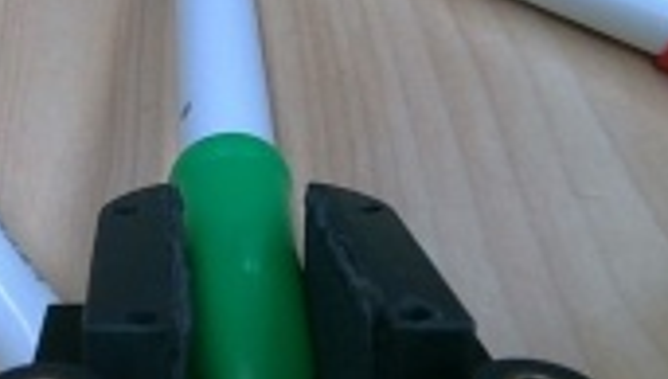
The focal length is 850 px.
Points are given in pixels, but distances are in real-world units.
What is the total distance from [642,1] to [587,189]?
0.148ft

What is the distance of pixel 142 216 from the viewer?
0.309 ft

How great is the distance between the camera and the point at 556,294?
0.169 m

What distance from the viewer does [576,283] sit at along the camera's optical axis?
171 millimetres

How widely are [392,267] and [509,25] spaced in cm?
13.1

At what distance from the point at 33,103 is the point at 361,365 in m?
0.112

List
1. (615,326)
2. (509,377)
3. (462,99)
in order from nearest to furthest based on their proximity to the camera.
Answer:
(509,377) < (615,326) < (462,99)

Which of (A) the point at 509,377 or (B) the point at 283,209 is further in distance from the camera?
(B) the point at 283,209

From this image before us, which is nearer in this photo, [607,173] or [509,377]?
[509,377]

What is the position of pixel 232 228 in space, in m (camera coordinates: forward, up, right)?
(0.106, -0.005, -0.013)

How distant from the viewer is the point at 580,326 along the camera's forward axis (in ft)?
0.546

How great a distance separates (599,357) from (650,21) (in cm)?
7.7

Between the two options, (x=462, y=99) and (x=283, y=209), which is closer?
(x=283, y=209)

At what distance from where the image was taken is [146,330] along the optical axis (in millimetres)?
72

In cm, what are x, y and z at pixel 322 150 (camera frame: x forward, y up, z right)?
(17.5, 0.8, -0.3)

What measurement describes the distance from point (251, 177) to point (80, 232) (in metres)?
0.052

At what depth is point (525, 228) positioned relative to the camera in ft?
0.576

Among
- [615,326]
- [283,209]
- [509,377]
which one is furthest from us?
[615,326]

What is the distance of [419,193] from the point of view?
0.572 ft

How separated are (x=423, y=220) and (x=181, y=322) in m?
0.100

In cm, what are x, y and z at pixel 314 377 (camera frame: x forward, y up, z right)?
(9.4, -2.1, -0.2)

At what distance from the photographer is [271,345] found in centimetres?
9.3

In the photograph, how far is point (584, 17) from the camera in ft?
0.667
